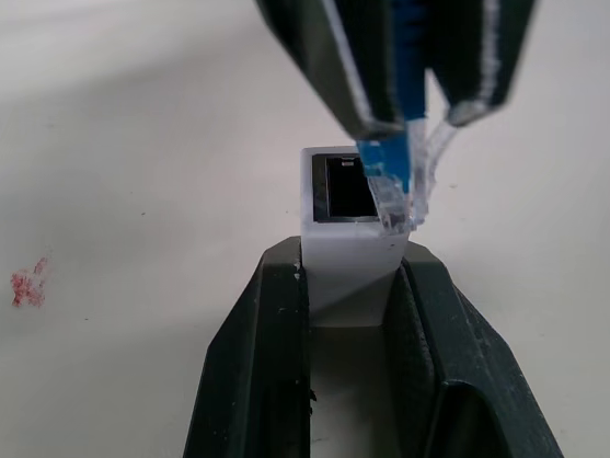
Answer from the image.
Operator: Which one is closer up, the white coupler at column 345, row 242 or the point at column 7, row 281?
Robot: Measured from the camera, the closer of the white coupler at column 345, row 242 and the point at column 7, row 281 is the white coupler at column 345, row 242.
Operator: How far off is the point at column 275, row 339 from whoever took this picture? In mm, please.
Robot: From the lens, the point at column 275, row 339 is about 64 millimeters away.
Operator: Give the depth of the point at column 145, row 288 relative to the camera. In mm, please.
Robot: The point at column 145, row 288 sits 106 millimeters from the camera.
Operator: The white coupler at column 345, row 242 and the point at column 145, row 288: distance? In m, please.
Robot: As the crow flies, the white coupler at column 345, row 242 to the point at column 145, row 288 is 0.059 meters.
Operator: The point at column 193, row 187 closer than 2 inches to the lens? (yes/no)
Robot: No.
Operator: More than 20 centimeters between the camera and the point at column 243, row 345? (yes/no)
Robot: No.
